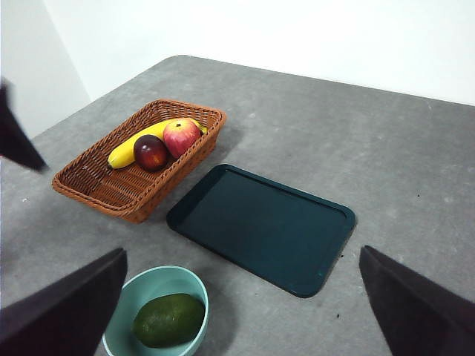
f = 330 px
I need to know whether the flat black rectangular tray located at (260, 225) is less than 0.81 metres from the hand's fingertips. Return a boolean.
true

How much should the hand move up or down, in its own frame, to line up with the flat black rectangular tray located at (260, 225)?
down by 0.182 metres

